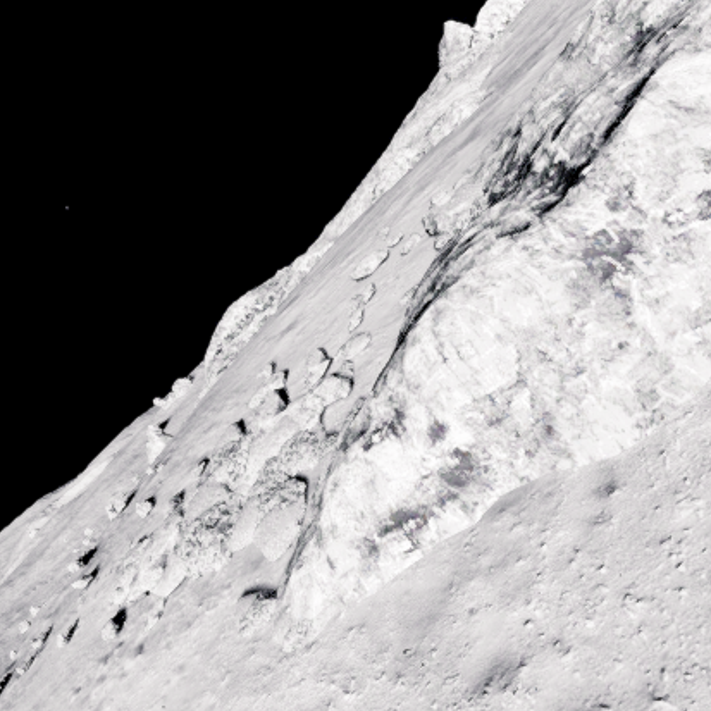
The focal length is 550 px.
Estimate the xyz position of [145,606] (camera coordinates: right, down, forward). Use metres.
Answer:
(-4.38, 5.27, 11.86)

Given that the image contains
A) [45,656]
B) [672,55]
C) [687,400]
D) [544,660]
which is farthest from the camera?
[45,656]

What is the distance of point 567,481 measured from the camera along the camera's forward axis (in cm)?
652

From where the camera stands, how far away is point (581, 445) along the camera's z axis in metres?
6.47

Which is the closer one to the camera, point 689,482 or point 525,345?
point 689,482

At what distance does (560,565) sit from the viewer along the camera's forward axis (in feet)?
19.3

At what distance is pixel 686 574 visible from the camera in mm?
4933

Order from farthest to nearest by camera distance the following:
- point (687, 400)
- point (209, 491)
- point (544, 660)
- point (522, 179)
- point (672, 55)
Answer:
point (209, 491), point (522, 179), point (672, 55), point (687, 400), point (544, 660)

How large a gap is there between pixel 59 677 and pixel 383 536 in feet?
33.2

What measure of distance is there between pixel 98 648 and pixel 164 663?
11.2 ft

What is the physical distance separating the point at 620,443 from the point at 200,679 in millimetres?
7280

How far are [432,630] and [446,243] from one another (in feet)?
27.3

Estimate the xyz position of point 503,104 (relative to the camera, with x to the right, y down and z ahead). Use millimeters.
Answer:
(4613, -7785, 16739)

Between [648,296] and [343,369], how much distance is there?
702 centimetres

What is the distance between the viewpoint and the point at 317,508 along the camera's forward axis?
8.70m

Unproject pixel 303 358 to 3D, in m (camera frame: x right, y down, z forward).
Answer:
(-1.33, 0.08, 14.67)

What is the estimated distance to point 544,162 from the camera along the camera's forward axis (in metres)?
8.62

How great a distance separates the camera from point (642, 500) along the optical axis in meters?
5.71

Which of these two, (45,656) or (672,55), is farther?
(45,656)

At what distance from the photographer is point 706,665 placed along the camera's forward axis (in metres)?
4.33

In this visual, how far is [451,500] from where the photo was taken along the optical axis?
7.27 meters

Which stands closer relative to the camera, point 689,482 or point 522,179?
point 689,482

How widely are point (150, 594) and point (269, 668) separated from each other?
17.4 feet
